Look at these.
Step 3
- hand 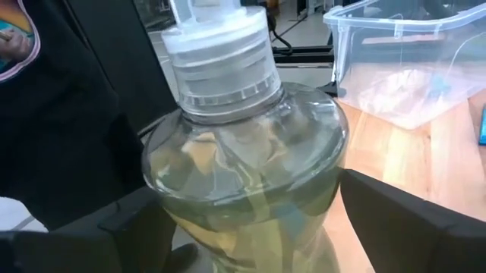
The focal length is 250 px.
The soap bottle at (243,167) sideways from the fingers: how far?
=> 10 millimetres left
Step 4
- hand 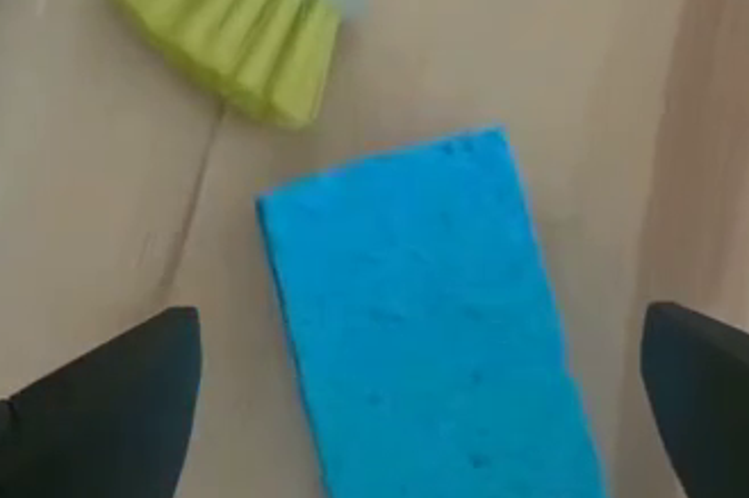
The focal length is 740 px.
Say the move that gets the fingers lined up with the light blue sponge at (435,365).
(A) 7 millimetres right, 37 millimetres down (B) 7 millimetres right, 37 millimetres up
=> (A)
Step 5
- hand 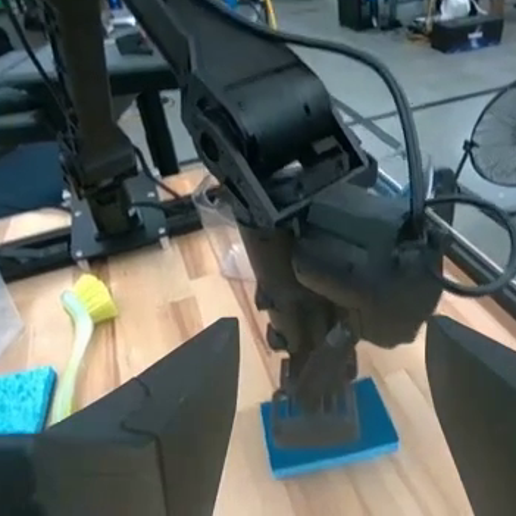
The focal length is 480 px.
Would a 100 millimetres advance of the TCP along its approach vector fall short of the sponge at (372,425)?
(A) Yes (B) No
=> (A)
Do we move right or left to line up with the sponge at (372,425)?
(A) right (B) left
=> (A)
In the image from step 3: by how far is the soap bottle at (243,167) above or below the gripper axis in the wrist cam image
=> 17 millimetres up
